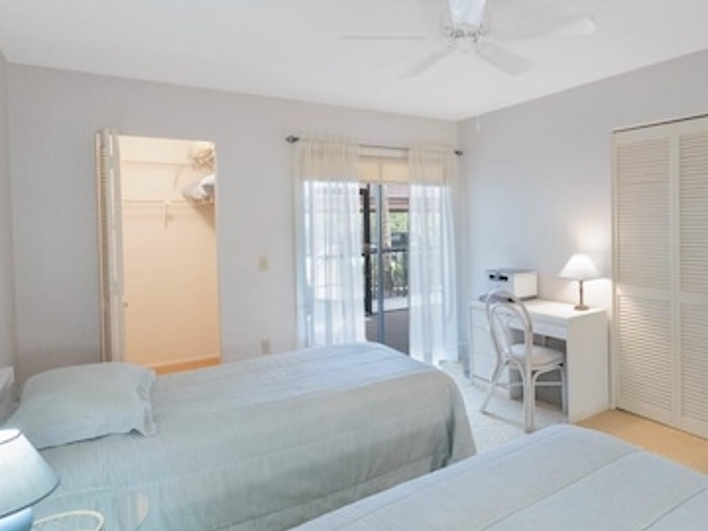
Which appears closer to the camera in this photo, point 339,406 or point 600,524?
point 600,524

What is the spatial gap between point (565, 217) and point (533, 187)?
1.37 ft

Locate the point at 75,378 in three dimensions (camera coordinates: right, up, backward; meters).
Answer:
(-1.18, -0.48, -2.43)

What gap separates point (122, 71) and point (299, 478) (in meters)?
2.84

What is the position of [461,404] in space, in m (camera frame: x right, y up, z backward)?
(0.59, -0.72, -2.61)

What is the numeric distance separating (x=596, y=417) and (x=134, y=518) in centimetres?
301

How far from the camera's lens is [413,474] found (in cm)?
252

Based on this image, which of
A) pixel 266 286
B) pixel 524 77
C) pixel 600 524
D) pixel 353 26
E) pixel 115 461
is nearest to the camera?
pixel 600 524

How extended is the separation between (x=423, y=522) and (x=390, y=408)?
1075mm

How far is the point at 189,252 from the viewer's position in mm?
5210

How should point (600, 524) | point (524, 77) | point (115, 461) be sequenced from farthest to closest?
point (524, 77)
point (115, 461)
point (600, 524)

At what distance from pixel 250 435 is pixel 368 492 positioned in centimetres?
63

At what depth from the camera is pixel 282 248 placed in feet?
13.7

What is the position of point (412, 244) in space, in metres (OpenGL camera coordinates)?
(0.59, 0.21, -4.67)

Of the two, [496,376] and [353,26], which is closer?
[353,26]

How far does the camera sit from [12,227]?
3397 mm

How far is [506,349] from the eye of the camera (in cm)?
359

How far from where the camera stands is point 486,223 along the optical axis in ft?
15.3

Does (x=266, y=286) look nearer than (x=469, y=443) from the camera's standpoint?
No

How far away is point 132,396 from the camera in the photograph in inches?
90.4

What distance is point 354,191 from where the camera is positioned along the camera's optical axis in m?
4.33

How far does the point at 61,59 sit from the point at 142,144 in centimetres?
166

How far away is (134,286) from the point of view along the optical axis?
502 centimetres
